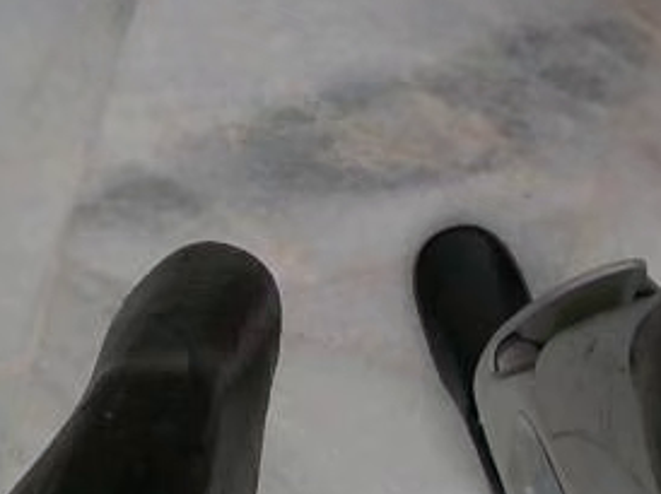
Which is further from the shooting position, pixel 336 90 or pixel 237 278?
pixel 336 90

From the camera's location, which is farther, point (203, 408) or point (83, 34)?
point (83, 34)

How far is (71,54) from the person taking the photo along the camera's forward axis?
26.15 inches

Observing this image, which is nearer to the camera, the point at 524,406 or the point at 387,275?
the point at 524,406

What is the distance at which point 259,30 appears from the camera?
64.6 cm

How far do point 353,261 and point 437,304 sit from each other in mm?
64

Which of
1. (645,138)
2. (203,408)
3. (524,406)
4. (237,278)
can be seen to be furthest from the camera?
(645,138)

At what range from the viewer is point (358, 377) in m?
0.652

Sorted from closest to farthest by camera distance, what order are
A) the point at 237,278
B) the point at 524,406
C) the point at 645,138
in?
1. the point at 237,278
2. the point at 524,406
3. the point at 645,138

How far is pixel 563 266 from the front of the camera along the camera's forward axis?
62.9cm

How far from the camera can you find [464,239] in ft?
2.065

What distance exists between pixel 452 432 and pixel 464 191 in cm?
16.0

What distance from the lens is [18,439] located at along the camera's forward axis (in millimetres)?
689

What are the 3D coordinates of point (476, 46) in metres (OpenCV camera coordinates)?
(0.094, -0.128, 0.628)

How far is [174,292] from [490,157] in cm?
55.3

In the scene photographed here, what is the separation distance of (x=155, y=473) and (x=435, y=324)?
0.568 metres

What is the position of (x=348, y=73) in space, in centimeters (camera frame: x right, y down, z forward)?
(1.3, -11.2, 64.0)

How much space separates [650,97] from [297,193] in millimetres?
234

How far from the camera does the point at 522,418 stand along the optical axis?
33.5 centimetres

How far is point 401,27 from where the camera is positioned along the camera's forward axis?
2.079 feet

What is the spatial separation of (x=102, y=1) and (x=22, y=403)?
278mm

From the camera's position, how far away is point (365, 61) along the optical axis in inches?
25.13

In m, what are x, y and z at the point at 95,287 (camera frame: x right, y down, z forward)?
(-0.157, 0.028, 0.673)
